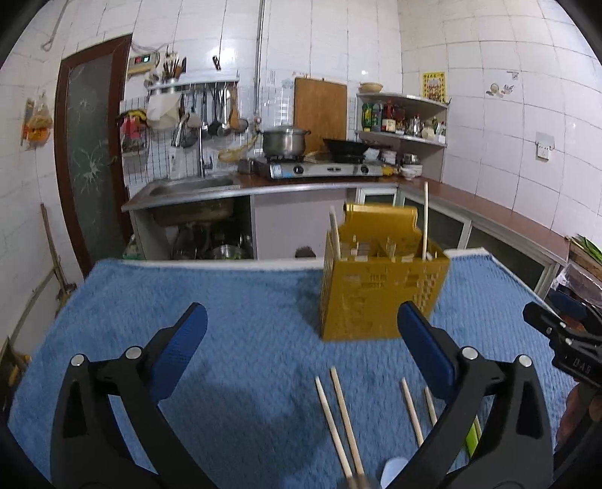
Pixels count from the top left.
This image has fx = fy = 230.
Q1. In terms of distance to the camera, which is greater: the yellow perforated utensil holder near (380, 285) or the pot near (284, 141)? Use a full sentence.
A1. Of the yellow perforated utensil holder near (380, 285) and the pot near (284, 141), the one sitting further away is the pot.

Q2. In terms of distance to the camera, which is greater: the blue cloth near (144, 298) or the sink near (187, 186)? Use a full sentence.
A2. Of the blue cloth near (144, 298) and the sink near (187, 186), the one sitting further away is the sink.

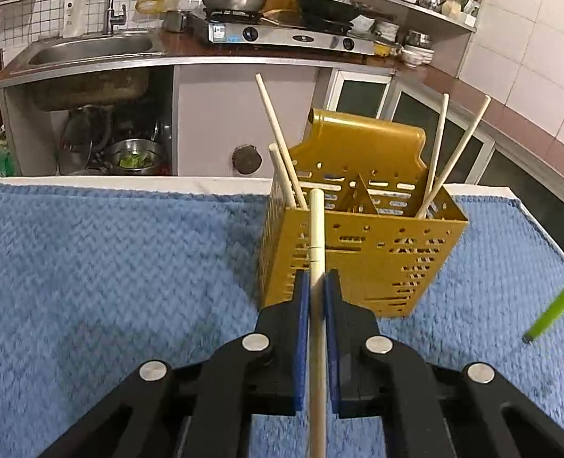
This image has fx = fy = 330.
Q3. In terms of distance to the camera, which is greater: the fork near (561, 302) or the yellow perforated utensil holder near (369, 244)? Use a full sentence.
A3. Of the fork near (561, 302) and the yellow perforated utensil holder near (369, 244), the one sitting further away is the yellow perforated utensil holder.

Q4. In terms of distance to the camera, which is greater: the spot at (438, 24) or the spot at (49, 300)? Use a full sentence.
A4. Of the spot at (438, 24) and the spot at (49, 300), the one sitting further away is the spot at (438, 24).

